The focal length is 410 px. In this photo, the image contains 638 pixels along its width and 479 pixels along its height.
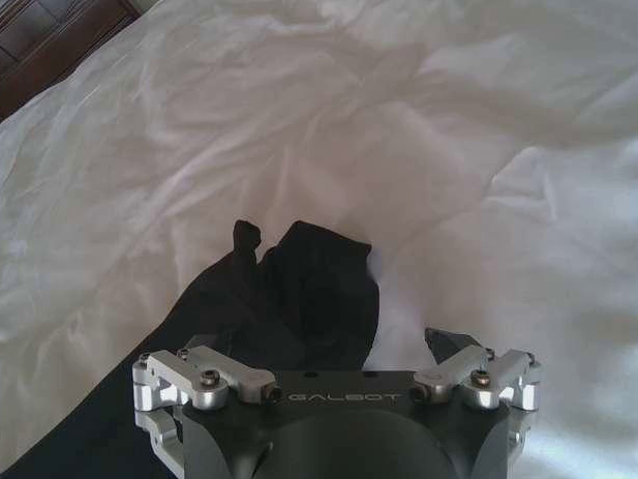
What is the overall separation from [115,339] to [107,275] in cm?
10.7

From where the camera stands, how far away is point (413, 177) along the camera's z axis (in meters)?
0.272

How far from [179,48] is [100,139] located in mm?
218

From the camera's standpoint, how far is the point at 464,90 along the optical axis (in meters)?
0.290

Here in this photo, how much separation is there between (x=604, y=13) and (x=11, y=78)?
10.236 feet

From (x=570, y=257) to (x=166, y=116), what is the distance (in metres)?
0.562

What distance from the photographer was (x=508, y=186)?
8.99 inches

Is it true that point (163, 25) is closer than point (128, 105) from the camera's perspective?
No

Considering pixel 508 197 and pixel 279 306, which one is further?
pixel 279 306

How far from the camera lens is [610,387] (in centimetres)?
16.2

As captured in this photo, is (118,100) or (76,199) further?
(118,100)

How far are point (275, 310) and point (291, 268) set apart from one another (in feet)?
0.094

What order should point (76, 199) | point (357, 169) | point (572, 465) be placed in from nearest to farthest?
point (572, 465) → point (357, 169) → point (76, 199)

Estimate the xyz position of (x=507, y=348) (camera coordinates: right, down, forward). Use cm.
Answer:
(8.7, 5.1, 18.9)

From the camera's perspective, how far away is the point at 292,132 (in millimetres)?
410

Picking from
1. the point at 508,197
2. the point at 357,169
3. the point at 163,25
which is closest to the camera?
the point at 508,197

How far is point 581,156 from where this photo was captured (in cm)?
20.9

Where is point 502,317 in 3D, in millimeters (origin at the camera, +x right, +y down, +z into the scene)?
(89, 38, 197)

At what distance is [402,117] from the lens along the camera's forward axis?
30.9 cm

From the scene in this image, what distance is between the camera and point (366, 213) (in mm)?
277

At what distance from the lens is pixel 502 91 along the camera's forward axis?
268mm

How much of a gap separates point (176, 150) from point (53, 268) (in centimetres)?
21.7

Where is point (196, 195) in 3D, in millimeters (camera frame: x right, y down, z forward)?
(-133, -48, 439)
